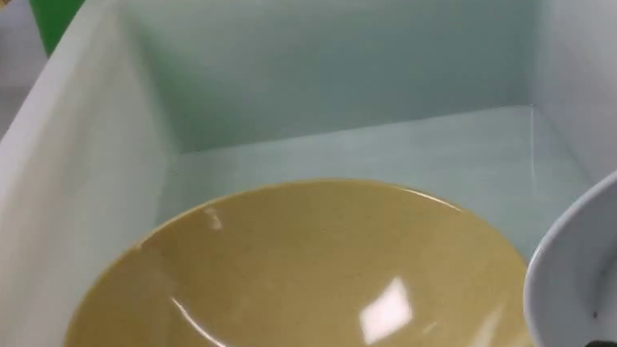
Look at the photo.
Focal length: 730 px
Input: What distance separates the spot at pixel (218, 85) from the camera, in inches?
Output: Around 25.5 inches.
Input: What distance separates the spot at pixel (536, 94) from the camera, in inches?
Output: Around 25.6 inches.
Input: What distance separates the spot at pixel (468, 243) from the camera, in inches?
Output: Around 15.2 inches.
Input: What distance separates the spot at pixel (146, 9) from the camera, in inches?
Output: Around 24.1 inches.
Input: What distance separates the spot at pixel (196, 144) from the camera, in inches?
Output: Around 26.6 inches.
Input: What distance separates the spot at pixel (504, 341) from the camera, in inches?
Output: Around 13.2 inches.
